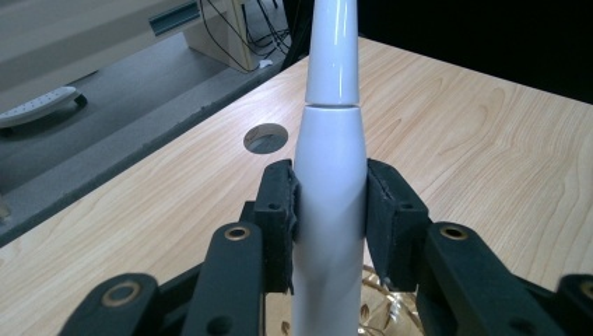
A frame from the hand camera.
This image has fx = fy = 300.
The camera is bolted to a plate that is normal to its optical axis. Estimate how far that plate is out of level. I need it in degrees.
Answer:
42 degrees
